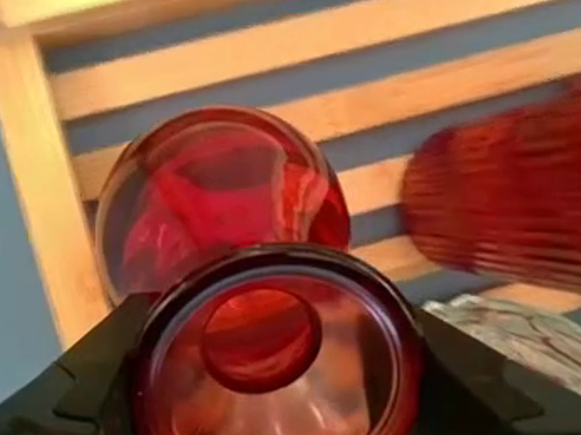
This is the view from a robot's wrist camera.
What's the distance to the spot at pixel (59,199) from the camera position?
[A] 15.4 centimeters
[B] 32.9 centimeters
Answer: A
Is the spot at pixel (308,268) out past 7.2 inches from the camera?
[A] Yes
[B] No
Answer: B
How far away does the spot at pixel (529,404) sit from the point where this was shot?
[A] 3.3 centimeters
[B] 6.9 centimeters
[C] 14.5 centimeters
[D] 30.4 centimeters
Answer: B
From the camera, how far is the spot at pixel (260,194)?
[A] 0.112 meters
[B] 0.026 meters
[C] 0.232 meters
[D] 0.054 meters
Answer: A
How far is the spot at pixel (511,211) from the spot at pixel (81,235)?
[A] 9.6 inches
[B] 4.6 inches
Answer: B
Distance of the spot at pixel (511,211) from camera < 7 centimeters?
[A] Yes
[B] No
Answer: B
